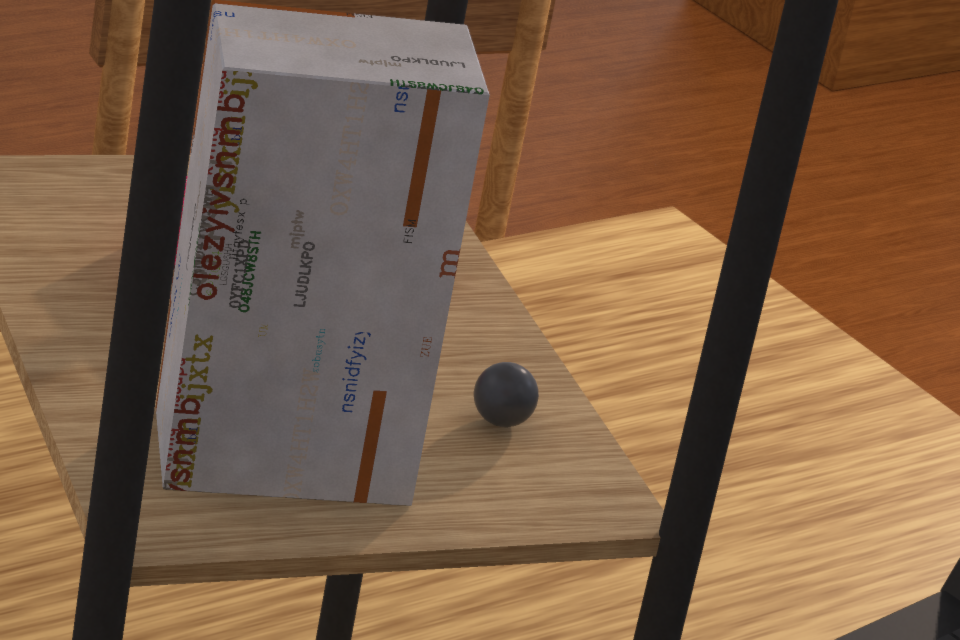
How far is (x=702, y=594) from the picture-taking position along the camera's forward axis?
1.696m

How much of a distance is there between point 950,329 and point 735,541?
84.04 inches

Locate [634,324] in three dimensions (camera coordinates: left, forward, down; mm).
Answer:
(-100, 1961, 3)

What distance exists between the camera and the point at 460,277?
1293mm

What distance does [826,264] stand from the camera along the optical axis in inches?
154.92

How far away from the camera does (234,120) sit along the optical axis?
40.81 inches

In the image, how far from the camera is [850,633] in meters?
1.664

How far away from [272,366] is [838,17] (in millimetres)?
3387

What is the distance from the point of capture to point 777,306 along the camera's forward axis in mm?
2017

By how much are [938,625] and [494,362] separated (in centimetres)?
54.0

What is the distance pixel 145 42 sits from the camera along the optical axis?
2508mm

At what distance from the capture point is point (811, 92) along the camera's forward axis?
1.046 meters

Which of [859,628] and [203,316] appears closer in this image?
[203,316]

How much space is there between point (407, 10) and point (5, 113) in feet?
4.657

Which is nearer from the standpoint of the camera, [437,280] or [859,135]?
[437,280]

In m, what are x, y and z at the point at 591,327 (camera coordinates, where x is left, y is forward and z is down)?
(-0.072, 1.947, 0.005)

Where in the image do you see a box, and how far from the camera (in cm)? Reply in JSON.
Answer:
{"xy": [317, 252], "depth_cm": 106.7}

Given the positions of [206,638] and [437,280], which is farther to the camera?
[206,638]
